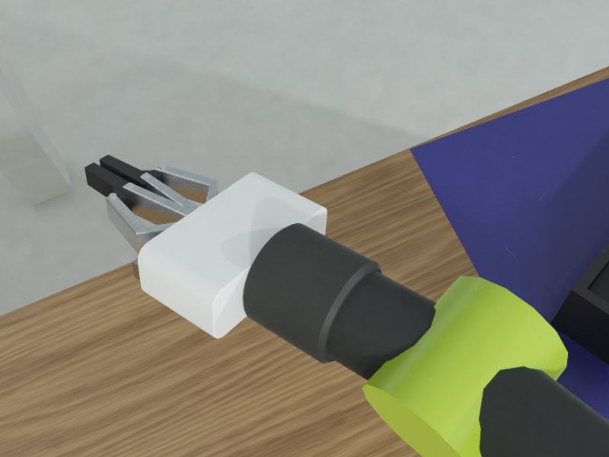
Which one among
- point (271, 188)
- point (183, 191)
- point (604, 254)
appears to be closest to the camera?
point (271, 188)

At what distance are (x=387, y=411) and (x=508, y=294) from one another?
0.089m

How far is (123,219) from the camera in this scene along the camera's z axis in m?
0.435

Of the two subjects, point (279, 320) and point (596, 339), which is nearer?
point (279, 320)

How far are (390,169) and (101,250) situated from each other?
120.6 centimetres

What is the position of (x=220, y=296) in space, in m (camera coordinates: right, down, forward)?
(-0.047, 0.038, 0.379)

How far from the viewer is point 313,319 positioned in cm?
37.1

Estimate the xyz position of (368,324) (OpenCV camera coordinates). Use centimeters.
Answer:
(3.4, 5.1, 36.2)

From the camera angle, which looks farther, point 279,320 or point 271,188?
point 271,188

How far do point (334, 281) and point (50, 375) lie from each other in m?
0.363

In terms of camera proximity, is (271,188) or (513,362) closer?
(513,362)

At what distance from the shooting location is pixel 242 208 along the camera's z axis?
43.4 cm

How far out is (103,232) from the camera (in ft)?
5.754

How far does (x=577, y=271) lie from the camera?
61.8cm

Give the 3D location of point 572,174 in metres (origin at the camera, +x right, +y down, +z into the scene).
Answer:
(0.262, -0.053, 0.667)

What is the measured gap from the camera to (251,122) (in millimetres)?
1882

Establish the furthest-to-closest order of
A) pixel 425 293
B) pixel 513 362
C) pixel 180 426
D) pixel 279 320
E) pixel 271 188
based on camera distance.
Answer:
pixel 425 293 > pixel 180 426 > pixel 271 188 > pixel 279 320 > pixel 513 362

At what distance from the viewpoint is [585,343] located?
576mm

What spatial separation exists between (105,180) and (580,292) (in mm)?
365

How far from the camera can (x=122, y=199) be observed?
17.90 inches

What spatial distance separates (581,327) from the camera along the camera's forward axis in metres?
0.562

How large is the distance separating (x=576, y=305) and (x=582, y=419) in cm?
25.1

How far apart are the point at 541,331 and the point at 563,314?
9.72 inches
